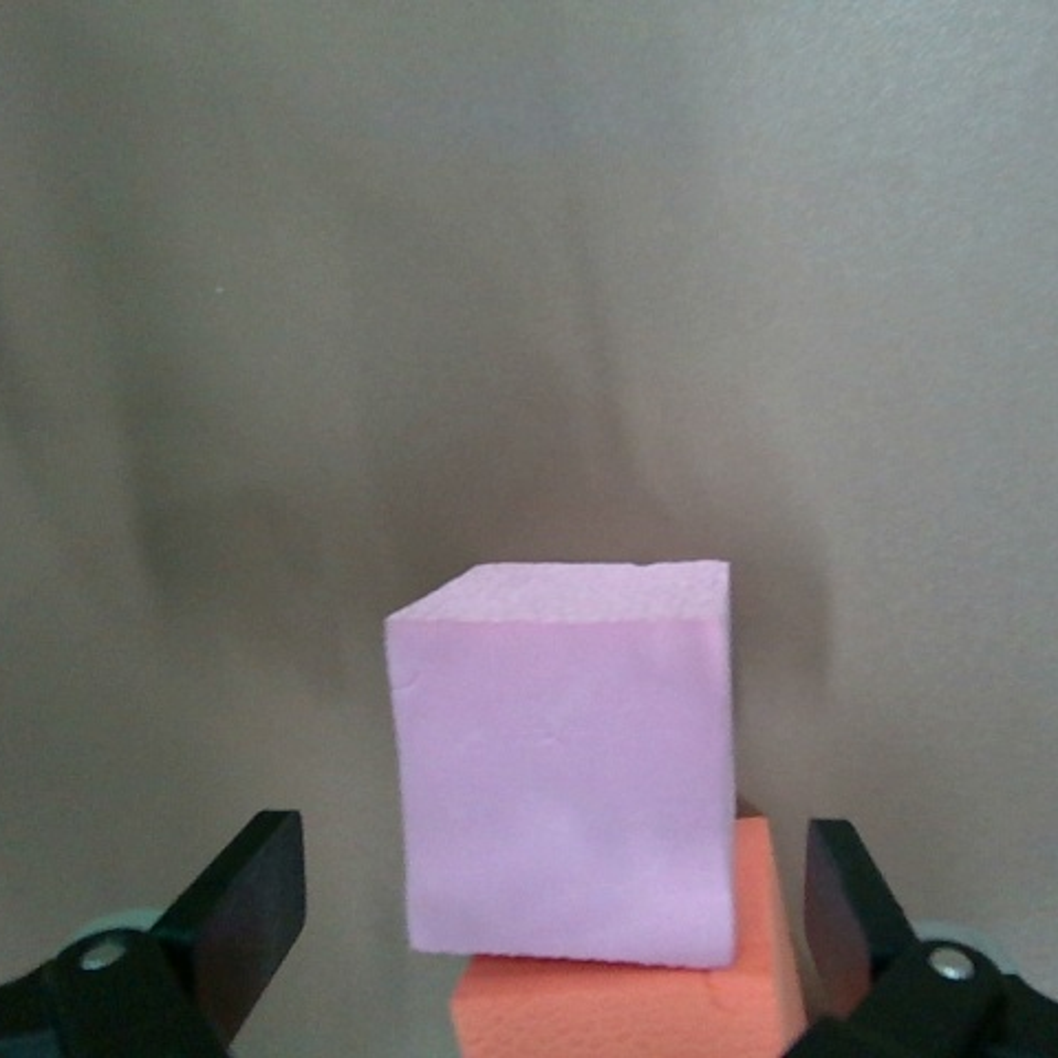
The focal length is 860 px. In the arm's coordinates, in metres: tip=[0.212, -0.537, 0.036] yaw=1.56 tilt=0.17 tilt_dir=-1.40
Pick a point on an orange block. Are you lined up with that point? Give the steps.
Orange block: at (519, 1008)
Where the gripper would land: (557, 861)
Gap right in the picture ~ -0.004 m
Gap up in the picture ~ -0.019 m
Picture right, in the arm's axes = (cos(yaw), sin(yaw)) = (cos(1.56), sin(1.56)) = (0.011, 1.000)
Picture up, in the arm's axes = (-sin(yaw), cos(yaw)) = (-1.000, 0.011)
Move = gap right * picture right + gap up * picture up = -0.004 * (0.011, 1.000) + (-0.019) * (-1.000, 0.011) = (0.019, -0.004) m
Goal = tip + move = (0.212, -0.537) + (0.019, -0.004) = (0.231, -0.541) m
Distance to move = sqrt(0.019**2 + (-0.004)**2) = 0.019 m
Lined up (within 0.02 m)? 0.019 < 0.02, so yes
